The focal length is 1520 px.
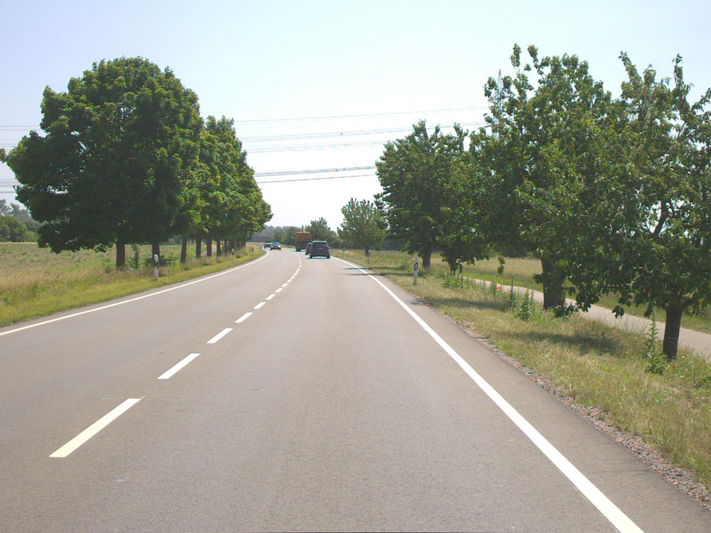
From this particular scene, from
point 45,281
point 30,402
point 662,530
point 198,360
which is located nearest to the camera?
point 662,530

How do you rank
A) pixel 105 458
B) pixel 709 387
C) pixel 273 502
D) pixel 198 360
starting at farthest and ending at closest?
pixel 198 360 → pixel 709 387 → pixel 105 458 → pixel 273 502

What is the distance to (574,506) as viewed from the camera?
8872mm

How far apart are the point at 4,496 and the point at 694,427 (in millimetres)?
6366

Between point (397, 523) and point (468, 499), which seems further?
point (468, 499)

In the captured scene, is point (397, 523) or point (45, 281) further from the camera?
point (45, 281)

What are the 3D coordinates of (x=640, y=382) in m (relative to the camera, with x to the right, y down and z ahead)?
(3.30, 1.33, 17.60)

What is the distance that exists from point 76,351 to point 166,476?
11.0 meters

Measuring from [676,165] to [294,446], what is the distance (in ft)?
56.7

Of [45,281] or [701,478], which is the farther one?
[45,281]

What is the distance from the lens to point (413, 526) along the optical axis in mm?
8233

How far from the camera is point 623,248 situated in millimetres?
26611

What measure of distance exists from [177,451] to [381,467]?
1.61 meters

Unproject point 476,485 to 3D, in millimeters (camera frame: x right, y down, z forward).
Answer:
(767, 1378, 9659)

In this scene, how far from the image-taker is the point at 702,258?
81.4ft

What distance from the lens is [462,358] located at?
19996mm

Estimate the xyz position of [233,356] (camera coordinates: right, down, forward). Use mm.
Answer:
(-1589, 1164, 19819)

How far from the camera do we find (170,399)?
1449 cm

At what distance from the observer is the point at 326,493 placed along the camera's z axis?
9.22 metres

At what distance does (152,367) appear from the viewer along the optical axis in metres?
18.2

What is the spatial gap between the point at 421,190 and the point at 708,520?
67021mm

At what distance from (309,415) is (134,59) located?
56862mm

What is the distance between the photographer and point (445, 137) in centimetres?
7607
